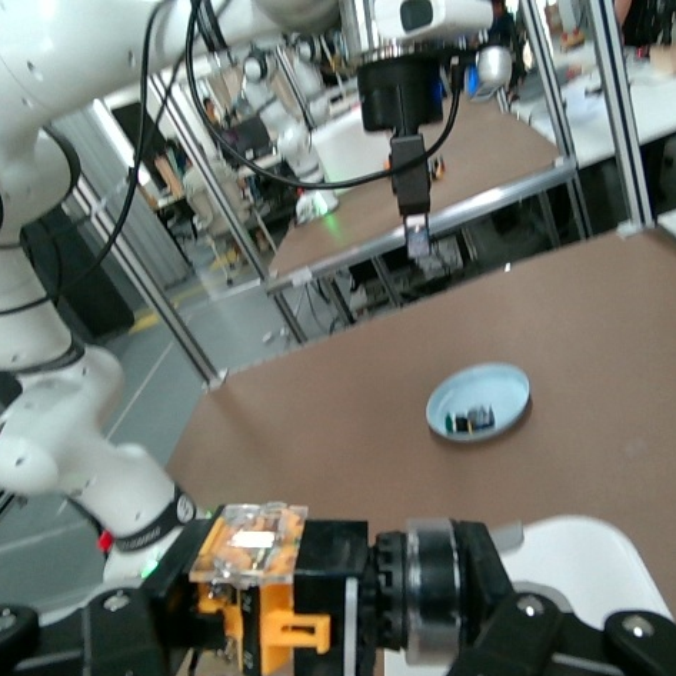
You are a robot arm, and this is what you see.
Tell me the width of the plate at <499, 386> in the real world.
A: 35.3 cm B: 71.0 cm C: 8.7 cm D: 17.5 cm
D
distance camera the plate at <499, 386>
A: 62.1 cm B: 97.6 cm C: 39.4 cm
B
